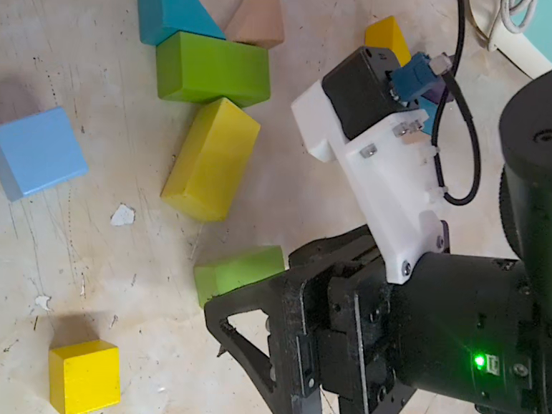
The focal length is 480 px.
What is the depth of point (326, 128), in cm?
20.9
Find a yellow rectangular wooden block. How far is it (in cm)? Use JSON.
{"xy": [210, 164], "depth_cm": 26.7}
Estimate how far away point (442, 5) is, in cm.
48.7
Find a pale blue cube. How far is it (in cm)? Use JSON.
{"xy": [34, 146], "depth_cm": 20.7}
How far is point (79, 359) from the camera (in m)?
0.22
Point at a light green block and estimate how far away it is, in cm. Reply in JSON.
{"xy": [205, 68], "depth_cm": 26.6}
